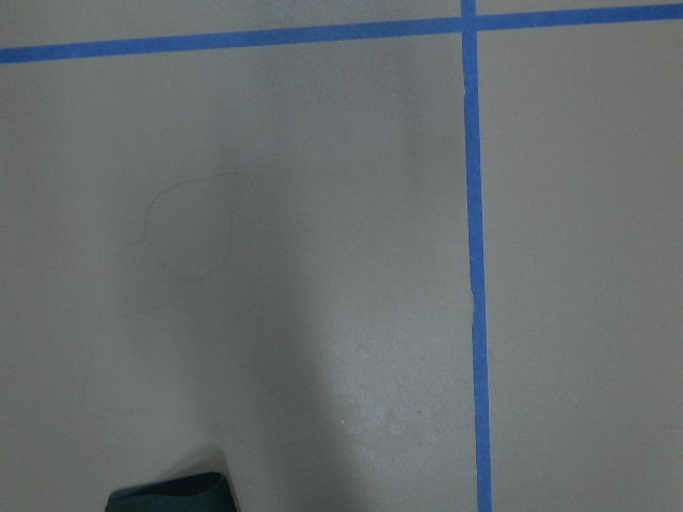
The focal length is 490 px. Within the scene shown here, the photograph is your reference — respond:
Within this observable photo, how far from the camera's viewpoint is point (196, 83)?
0.33 metres

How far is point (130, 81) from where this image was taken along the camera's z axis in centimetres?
33.3

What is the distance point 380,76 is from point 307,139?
0.06 meters

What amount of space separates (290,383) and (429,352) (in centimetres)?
10.0

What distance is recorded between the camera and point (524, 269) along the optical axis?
13.29 inches

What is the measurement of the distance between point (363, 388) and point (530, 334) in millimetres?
122

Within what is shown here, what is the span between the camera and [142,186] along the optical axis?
33.8 cm

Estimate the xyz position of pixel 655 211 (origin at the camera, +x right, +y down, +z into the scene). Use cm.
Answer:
(21.3, -2.9, 33.3)

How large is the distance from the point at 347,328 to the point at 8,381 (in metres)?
0.25

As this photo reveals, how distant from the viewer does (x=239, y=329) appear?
345 millimetres

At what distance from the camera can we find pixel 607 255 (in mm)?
336

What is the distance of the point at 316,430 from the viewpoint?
0.35m

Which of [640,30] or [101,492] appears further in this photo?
[101,492]

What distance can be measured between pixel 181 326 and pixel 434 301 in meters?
0.18

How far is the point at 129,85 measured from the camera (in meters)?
0.33

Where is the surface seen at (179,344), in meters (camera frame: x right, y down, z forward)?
(-0.114, 0.063, 0.347)

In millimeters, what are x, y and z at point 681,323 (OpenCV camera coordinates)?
(234, 48, 338)

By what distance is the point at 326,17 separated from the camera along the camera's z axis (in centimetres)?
32.7

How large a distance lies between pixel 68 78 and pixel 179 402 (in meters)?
0.24

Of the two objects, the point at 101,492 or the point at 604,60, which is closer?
the point at 604,60
